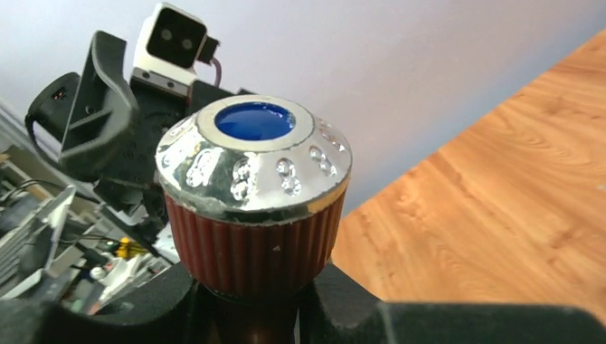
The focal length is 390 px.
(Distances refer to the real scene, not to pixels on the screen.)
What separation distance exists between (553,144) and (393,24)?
1.038 feet

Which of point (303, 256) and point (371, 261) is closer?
point (303, 256)

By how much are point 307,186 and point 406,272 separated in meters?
0.535

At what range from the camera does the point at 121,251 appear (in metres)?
1.381

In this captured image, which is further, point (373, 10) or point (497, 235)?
point (373, 10)

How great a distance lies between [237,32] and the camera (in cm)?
67.4

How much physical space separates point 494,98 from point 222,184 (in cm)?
79.1

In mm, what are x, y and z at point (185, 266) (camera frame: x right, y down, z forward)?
(-27, 22, 87)

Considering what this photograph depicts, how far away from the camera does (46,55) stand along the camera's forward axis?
2.162ft

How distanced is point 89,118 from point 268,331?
199 mm

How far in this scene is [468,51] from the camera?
71.9 centimetres

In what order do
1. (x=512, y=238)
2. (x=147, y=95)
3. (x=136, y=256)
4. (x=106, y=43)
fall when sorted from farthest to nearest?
(x=136, y=256), (x=512, y=238), (x=147, y=95), (x=106, y=43)

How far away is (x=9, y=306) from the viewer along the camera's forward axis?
1.29 inches

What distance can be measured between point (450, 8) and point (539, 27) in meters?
0.165

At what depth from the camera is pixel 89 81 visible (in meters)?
0.247

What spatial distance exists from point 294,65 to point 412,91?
225 millimetres

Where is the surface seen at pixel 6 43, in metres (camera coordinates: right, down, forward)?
(-0.515, -0.223, 0.646)

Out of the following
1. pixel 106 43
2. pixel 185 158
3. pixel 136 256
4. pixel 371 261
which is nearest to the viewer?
pixel 185 158

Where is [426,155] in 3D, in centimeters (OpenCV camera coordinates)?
(24.3, -3.2, 78.8)

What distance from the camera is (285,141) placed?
74 millimetres

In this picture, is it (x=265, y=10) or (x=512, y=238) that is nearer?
(x=512, y=238)

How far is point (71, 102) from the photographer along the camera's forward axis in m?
0.310

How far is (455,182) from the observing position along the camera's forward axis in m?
0.643
